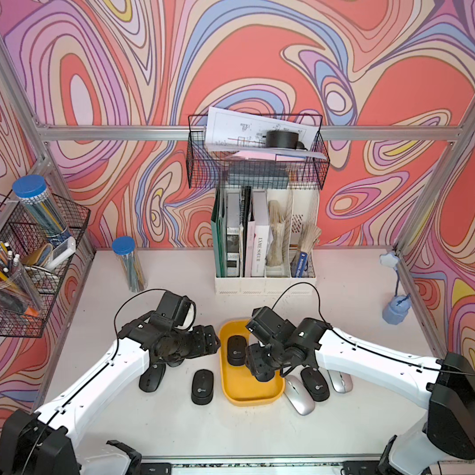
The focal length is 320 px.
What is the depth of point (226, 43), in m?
0.78
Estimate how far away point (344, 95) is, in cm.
86.6
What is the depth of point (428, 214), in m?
1.11
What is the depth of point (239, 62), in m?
0.81
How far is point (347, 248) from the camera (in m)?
1.26
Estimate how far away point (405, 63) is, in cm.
80.1
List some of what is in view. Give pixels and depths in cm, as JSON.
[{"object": "blue lid tube in basket", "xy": [32, 191], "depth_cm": 70.6}, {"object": "white papers in basket", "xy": [225, 128], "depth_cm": 86.9}, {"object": "black tape roll", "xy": [275, 139], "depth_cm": 84.0}, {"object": "green folder", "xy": [219, 223], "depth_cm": 88.3}]
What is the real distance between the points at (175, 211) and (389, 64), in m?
0.74
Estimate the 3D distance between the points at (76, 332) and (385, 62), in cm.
116.2
